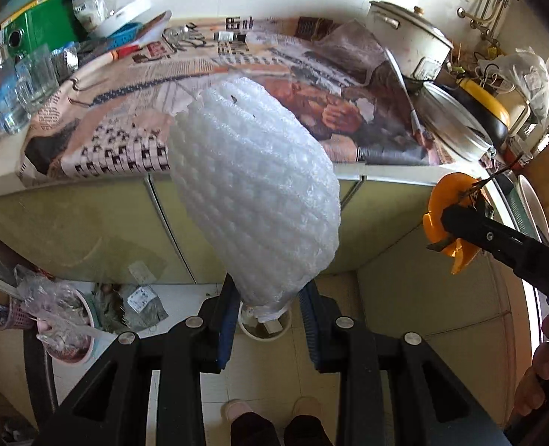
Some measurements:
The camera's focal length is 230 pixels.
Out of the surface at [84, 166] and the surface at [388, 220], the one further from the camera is the surface at [388, 220].
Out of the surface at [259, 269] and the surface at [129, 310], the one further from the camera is the surface at [129, 310].
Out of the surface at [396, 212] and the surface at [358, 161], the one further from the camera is the surface at [396, 212].
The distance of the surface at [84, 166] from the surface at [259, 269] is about 0.256 m.
